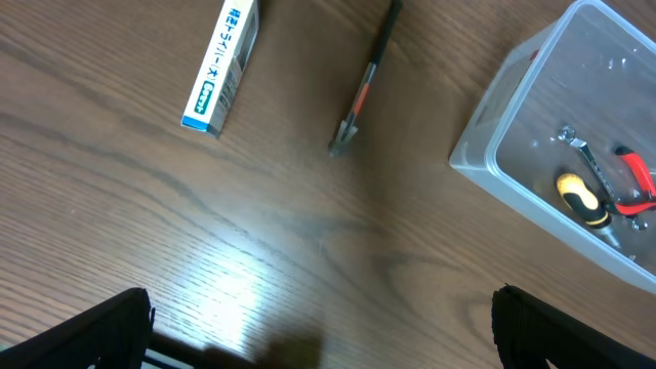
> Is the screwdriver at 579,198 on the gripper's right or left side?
right
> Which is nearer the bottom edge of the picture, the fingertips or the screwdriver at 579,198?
the fingertips
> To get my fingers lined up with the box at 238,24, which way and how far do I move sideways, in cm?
7.6 cm left
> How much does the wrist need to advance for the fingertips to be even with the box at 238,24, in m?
0.234 m
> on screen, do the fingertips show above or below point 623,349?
above
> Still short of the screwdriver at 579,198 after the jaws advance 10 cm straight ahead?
yes
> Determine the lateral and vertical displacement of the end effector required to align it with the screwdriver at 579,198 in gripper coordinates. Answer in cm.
28.9 cm right; 11.0 cm down
